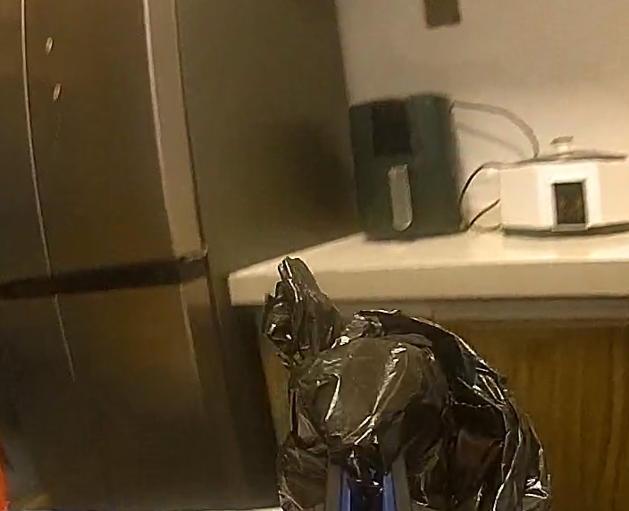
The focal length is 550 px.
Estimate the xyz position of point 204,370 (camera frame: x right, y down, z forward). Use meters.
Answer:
(-0.182, 0.183, 0.879)

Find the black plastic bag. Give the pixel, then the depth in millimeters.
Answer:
(413, 406), 115 millimeters

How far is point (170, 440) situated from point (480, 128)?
95.3 centimetres

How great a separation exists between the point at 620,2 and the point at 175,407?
4.160ft

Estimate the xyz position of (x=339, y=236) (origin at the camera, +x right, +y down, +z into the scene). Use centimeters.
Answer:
(5.7, -4.5, 129.0)

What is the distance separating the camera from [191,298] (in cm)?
87.2

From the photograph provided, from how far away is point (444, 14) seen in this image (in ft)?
4.083

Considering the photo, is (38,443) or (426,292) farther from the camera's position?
(38,443)

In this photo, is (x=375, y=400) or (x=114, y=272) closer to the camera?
(x=375, y=400)

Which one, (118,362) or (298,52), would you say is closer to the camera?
(118,362)

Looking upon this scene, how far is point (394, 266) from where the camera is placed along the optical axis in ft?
2.629

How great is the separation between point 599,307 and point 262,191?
63.9 cm

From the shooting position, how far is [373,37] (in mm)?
1341

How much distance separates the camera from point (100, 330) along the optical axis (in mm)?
966

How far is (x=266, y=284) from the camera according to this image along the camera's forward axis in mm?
908

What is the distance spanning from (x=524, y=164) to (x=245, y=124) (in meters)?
0.514

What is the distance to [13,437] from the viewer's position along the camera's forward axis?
1.280m

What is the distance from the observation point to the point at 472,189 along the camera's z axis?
1204 mm
